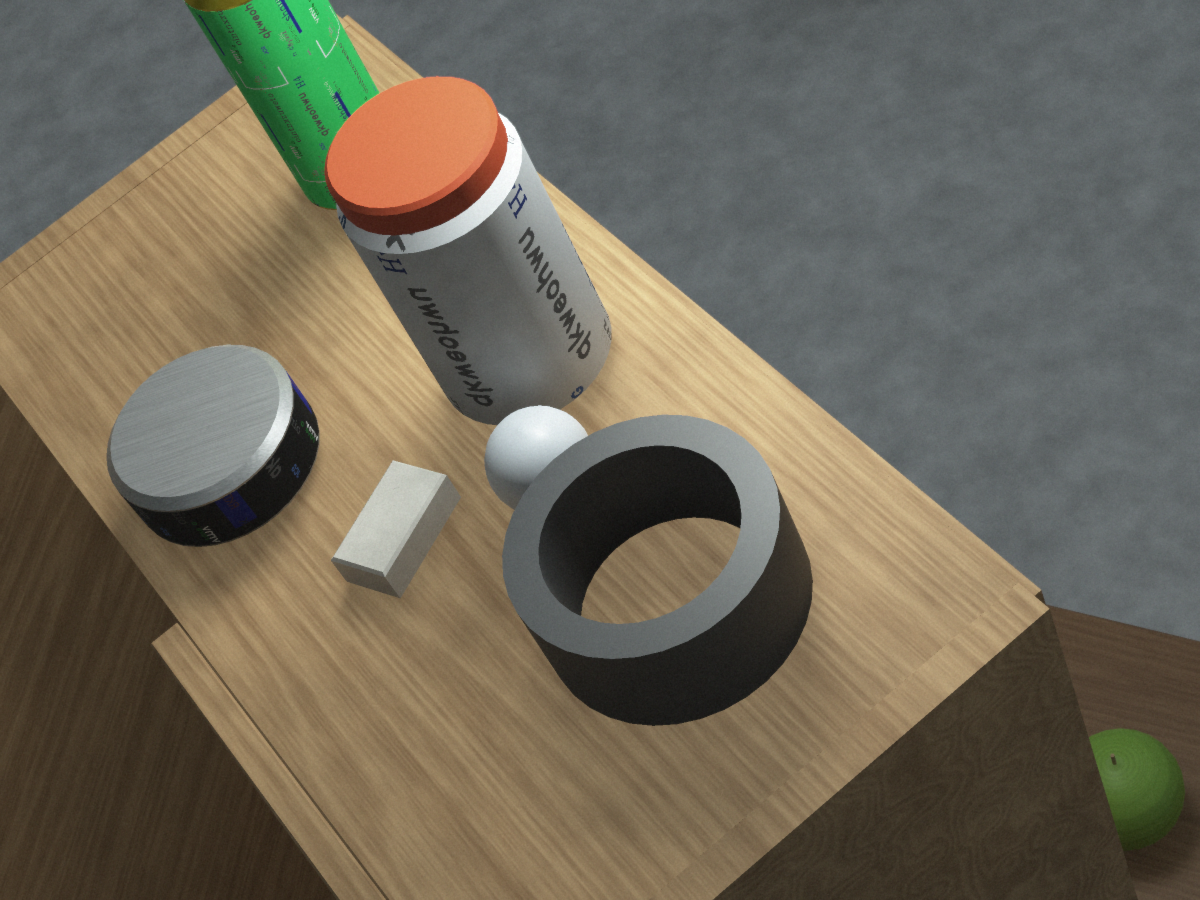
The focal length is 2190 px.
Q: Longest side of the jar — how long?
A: 14.0 cm
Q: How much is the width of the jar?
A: 7.3 cm
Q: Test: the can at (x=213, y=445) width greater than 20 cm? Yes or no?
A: no
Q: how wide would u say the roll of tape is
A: 10.0 cm
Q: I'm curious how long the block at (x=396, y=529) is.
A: 5.3 cm
